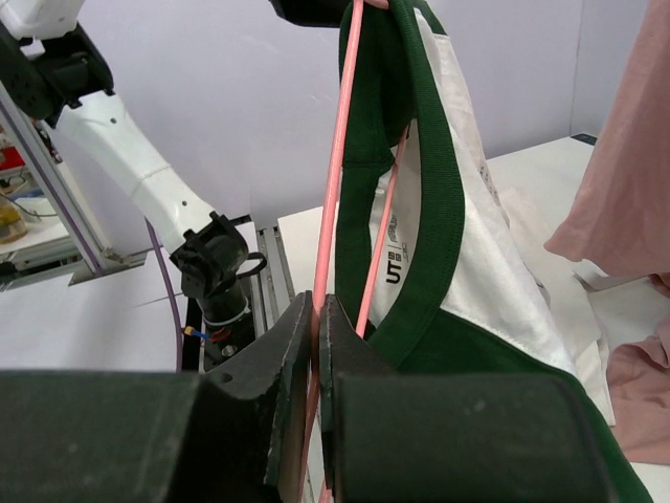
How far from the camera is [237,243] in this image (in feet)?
1.712

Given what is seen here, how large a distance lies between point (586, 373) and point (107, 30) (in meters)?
0.811

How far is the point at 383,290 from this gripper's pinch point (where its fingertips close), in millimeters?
98

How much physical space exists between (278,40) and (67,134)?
40.4 centimetres

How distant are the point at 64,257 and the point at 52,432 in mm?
1017

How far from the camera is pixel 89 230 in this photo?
76.4 centimetres

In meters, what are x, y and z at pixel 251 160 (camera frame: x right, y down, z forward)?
(-0.165, -0.190, 0.807)

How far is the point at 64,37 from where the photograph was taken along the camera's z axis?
426mm

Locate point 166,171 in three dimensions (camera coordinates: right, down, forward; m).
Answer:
(-0.203, -0.104, 0.492)

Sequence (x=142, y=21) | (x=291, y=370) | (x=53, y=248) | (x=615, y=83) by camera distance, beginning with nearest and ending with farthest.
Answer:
(x=291, y=370), (x=142, y=21), (x=615, y=83), (x=53, y=248)

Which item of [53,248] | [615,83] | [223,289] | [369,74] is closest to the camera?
[369,74]

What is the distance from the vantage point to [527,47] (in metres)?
0.817

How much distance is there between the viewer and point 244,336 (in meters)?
0.554

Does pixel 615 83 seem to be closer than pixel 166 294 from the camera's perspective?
No

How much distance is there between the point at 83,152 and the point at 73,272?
0.257m

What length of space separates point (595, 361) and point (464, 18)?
65.9 cm

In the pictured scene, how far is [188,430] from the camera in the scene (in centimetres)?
3.8

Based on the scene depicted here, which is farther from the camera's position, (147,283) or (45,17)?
(147,283)

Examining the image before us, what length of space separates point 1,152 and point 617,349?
5.235ft

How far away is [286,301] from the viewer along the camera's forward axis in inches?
24.17

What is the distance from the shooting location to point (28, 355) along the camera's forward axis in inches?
24.53

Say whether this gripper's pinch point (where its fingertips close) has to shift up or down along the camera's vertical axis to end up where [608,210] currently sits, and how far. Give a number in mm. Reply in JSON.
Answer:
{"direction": "up", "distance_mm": 54}

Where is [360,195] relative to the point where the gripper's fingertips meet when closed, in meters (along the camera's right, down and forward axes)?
(0.021, -0.052, 0.086)

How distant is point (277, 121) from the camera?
78.1cm

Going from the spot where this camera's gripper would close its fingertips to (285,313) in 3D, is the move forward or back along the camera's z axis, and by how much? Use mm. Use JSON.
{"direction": "back", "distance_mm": 29}

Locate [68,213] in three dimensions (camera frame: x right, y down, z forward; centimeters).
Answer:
(-48.1, -8.0, 73.1)

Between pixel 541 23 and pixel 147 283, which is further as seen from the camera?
pixel 541 23
